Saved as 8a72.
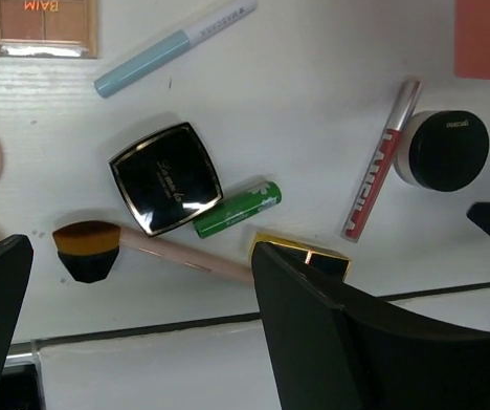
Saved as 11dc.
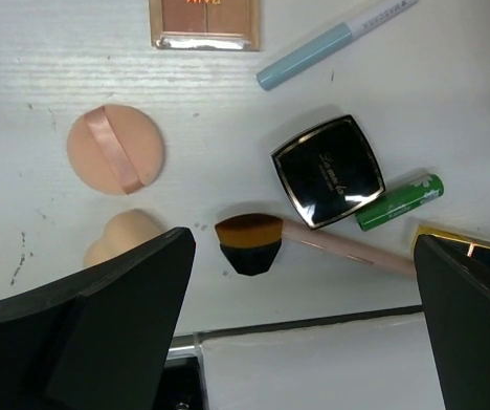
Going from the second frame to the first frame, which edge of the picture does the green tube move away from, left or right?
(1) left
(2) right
2
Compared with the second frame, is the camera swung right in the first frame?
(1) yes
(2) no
1
